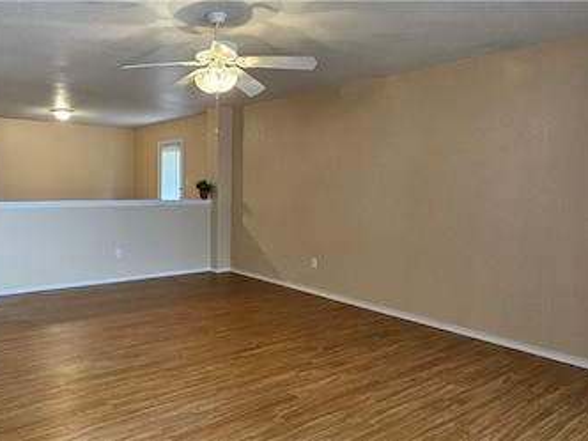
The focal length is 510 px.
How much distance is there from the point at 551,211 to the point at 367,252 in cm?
159

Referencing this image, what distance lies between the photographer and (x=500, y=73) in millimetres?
3974

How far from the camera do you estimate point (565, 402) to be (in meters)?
3.07

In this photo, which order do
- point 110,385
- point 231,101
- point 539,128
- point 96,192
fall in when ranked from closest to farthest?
point 110,385 < point 539,128 < point 231,101 < point 96,192

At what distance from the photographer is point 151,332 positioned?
378cm

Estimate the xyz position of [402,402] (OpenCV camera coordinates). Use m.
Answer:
(0.56, 0.98, 2.87)

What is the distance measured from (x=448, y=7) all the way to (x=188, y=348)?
2.64 meters

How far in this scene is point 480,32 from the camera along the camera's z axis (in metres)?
3.45

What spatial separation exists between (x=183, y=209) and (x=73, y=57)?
9.08ft

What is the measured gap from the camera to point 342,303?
5.07 m

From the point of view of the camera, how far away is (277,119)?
5.77m

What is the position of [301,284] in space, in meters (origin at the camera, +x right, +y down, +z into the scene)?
(0.05, 0.69, 5.60)

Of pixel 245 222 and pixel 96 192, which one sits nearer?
pixel 245 222

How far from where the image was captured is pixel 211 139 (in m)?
6.33

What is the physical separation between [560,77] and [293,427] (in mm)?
2856

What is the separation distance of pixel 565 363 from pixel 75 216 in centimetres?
451

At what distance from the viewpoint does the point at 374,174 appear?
4824mm

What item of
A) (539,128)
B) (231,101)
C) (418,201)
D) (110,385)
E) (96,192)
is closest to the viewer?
(110,385)

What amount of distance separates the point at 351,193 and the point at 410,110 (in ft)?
3.10

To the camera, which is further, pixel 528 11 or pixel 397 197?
pixel 397 197

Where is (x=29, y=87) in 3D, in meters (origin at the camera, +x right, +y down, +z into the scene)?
(-2.70, -1.36, 4.78)

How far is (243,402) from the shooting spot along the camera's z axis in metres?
2.70

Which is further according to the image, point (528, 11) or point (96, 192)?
point (96, 192)
